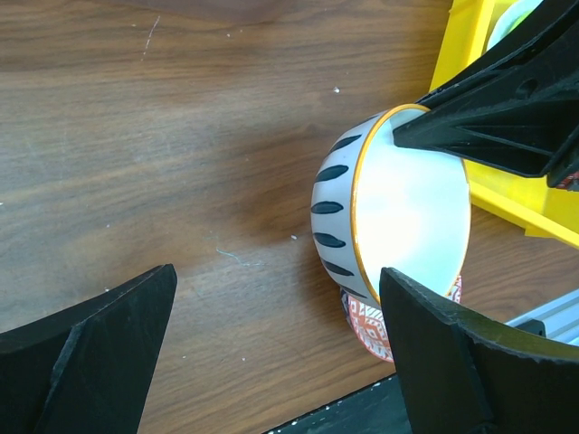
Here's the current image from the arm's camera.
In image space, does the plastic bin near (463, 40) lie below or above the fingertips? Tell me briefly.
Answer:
The plastic bin near (463, 40) appears above the fingertips in the picture.
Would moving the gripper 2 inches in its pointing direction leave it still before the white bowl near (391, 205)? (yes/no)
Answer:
Yes.
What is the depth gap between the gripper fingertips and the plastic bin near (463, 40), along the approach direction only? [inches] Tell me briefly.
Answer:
About 10.4 inches along the axis.
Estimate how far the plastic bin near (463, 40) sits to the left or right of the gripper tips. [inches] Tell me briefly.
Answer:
About 6.6 inches to the right, I think.
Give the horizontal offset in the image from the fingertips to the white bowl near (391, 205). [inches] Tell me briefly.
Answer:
2.7 inches to the right or so.
